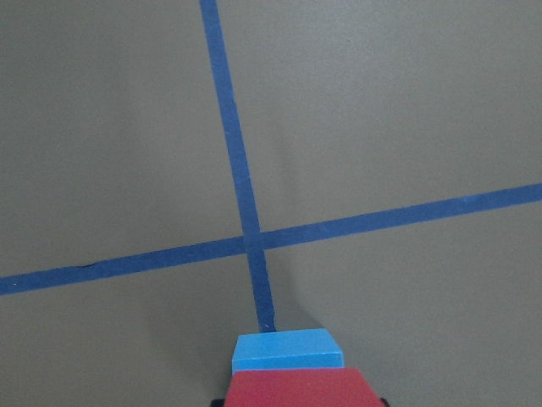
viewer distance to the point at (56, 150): 0.227 meters.
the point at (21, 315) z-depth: 0.220 meters.
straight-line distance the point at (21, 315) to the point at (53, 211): 0.060 meters.
